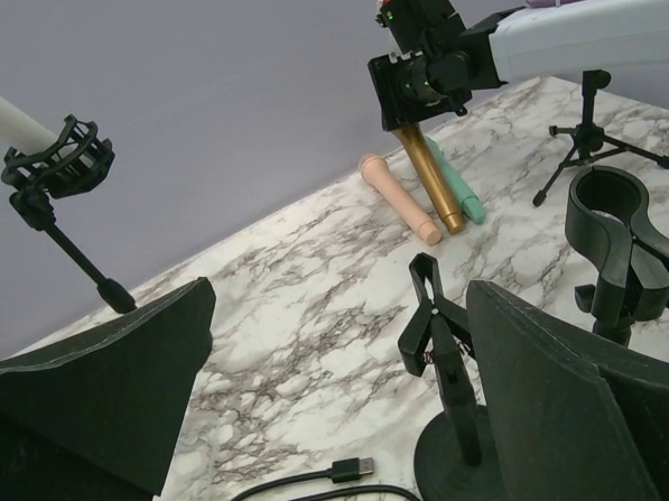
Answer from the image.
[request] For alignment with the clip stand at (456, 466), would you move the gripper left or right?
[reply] Looks like right.
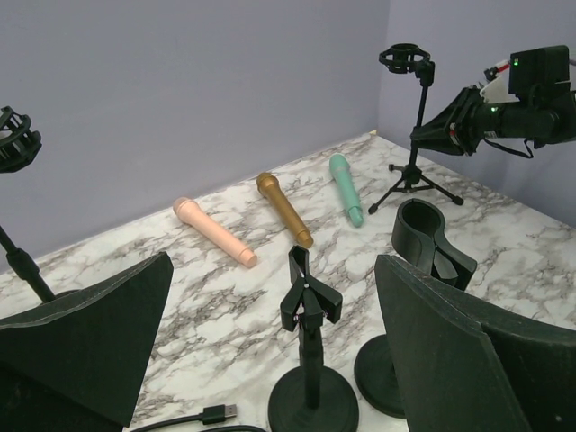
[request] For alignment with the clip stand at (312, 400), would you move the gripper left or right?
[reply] Looks like right.
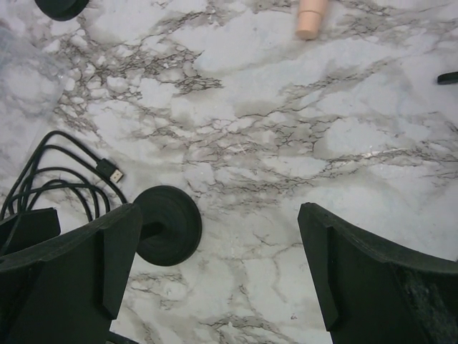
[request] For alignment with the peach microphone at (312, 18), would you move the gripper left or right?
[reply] Looks like right.
